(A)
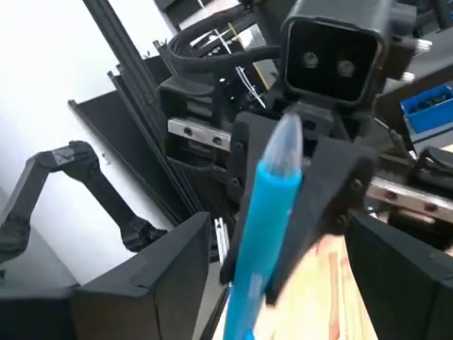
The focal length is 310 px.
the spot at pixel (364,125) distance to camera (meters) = 0.167
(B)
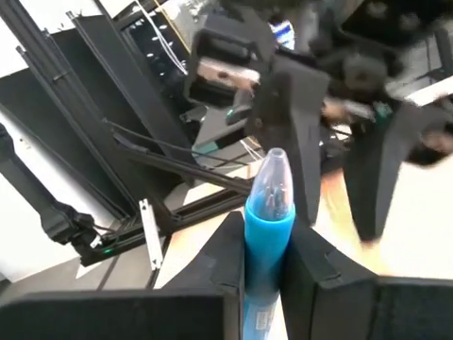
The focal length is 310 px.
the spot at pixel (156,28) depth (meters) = 3.376
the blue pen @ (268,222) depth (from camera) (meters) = 0.077
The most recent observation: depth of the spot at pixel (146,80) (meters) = 3.259
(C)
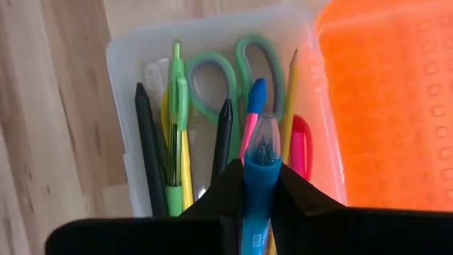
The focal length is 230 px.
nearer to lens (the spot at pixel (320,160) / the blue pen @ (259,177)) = blue pen @ (259,177)
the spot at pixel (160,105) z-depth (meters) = 0.167
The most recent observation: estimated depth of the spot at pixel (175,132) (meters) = 0.157
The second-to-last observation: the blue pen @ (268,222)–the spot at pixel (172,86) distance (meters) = 3.773
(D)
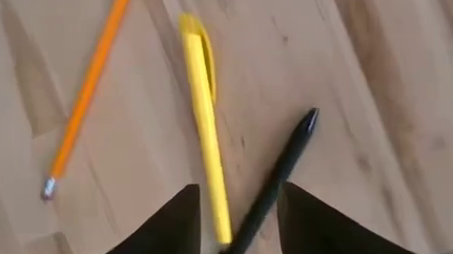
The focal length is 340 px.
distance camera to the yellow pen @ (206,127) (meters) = 0.197
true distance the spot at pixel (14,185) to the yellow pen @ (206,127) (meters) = 0.159
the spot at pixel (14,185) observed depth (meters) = 0.240
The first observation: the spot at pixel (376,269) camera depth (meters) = 0.079
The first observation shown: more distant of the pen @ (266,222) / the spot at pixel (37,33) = spot at pixel (37,33)
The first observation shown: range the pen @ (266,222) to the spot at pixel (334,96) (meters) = 0.101
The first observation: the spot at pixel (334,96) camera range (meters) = 0.164
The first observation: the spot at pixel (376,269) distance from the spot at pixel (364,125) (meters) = 0.108
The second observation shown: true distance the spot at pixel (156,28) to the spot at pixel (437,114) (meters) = 3.673
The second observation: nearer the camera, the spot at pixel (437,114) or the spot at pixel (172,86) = spot at pixel (437,114)
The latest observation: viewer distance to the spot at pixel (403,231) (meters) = 0.188
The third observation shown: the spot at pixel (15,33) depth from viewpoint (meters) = 0.165
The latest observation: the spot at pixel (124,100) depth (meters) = 0.216
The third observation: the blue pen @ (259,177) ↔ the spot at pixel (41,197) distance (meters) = 0.177
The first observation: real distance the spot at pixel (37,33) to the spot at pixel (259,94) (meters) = 2.189
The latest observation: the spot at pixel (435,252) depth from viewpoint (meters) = 0.186
